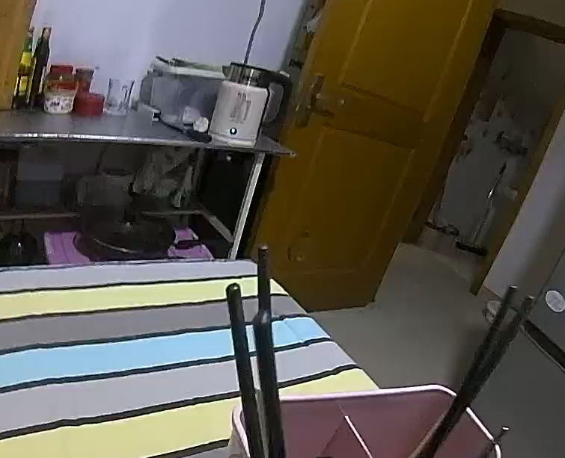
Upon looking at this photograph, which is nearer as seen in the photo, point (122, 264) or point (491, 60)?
point (122, 264)

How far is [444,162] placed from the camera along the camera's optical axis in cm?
336.0

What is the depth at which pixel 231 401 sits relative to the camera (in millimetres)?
391

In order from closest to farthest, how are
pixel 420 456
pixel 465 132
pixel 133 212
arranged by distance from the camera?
pixel 420 456 < pixel 133 212 < pixel 465 132

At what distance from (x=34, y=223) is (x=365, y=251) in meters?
1.363

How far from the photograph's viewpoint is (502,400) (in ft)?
3.505

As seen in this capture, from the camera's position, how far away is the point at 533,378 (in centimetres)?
100.1

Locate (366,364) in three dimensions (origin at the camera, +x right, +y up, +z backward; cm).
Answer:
(33.9, -54.0, -176.7)

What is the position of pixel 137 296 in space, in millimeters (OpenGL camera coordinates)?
(-168, -72, -509)

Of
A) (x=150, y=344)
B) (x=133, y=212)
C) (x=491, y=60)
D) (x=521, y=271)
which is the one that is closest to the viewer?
(x=150, y=344)

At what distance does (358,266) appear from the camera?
2054 mm

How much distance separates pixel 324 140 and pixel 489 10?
102.1 cm

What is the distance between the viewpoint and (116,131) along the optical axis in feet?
3.862

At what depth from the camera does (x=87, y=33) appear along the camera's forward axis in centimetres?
133.5

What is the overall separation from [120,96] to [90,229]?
18.17 inches

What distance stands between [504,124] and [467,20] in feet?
7.432

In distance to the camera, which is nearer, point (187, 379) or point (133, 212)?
point (187, 379)

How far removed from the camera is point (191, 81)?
4.556 feet

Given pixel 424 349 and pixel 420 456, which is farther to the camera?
pixel 424 349

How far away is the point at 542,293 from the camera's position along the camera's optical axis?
1.016 meters

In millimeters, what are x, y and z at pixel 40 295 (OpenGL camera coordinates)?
(-267, -59, -455)

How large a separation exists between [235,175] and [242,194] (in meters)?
0.111

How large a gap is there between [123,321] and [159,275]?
116 millimetres
